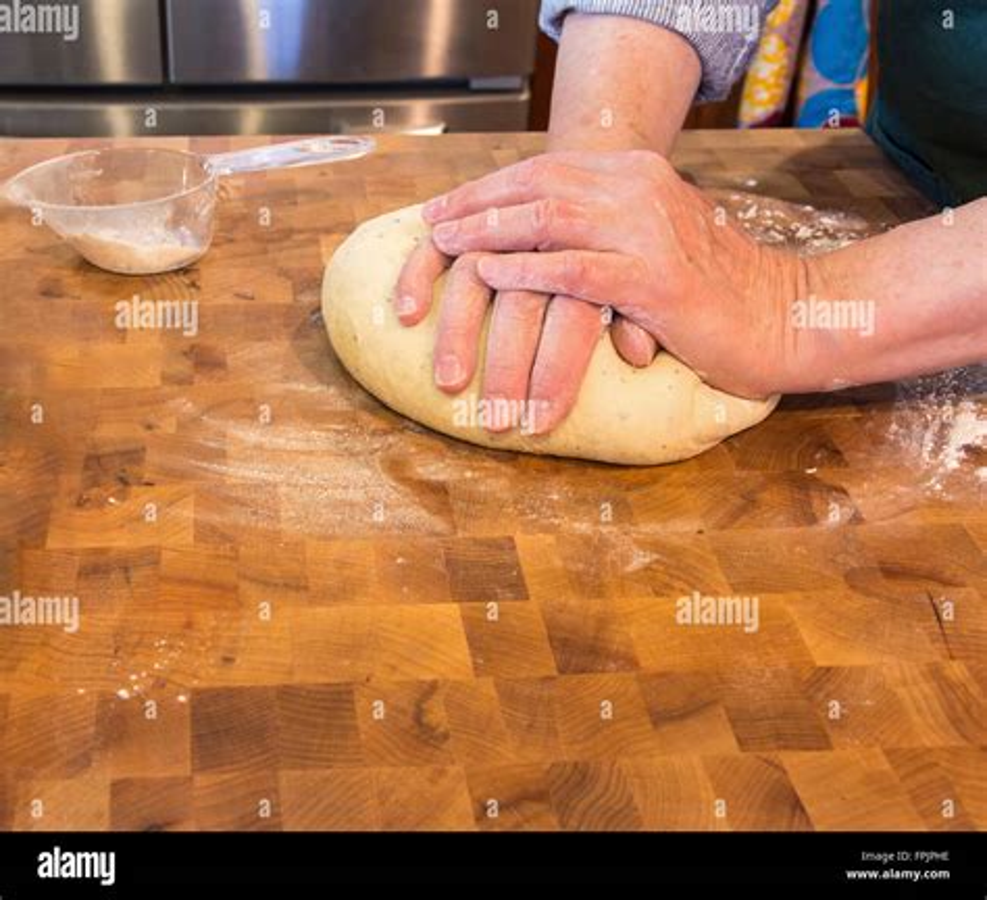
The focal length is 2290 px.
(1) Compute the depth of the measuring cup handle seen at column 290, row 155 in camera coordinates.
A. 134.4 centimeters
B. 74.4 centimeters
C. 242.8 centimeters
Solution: A. 134.4 centimeters
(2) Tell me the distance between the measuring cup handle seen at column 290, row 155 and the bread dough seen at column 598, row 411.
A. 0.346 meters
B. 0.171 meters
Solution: A. 0.346 meters
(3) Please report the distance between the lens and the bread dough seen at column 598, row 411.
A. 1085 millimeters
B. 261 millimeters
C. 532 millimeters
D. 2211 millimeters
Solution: A. 1085 millimeters
